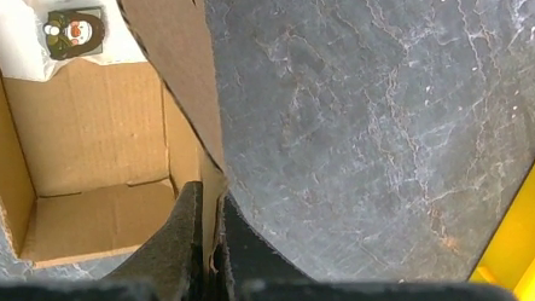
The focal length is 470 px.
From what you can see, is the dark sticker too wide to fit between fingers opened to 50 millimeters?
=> no
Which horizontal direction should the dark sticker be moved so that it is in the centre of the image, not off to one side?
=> right
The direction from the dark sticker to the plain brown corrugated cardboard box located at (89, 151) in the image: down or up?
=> down
